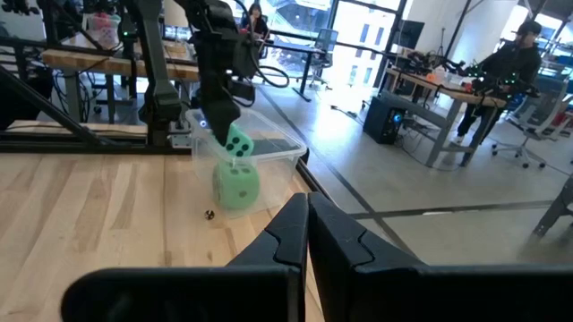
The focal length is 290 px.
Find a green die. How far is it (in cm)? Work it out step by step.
Position in the image: (235, 179)
Endpoints: (213, 185), (259, 185)
Size in the image = 259 - 213 = 46 px
Real size ≈ 9.1 cm
Depth = focal length * real size / size in the image = 290 * 9.1 / 46 = 57.4 cm
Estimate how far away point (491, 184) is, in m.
3.08
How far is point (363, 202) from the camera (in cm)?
230.1
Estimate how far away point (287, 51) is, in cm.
437.4
